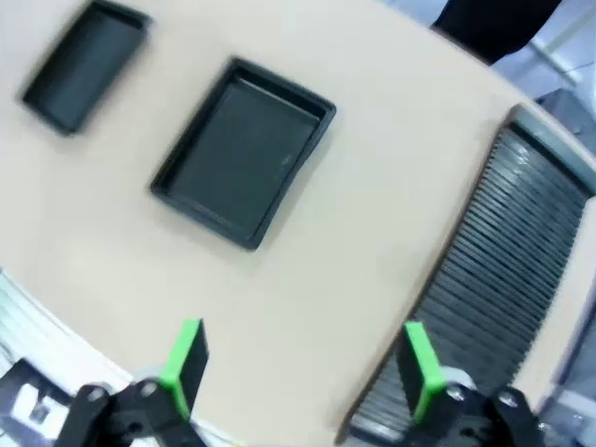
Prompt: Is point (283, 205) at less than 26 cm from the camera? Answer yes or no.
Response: no

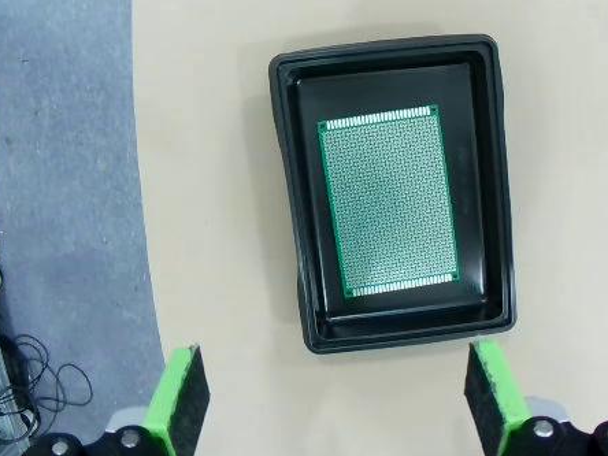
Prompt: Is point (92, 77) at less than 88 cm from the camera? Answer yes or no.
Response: no

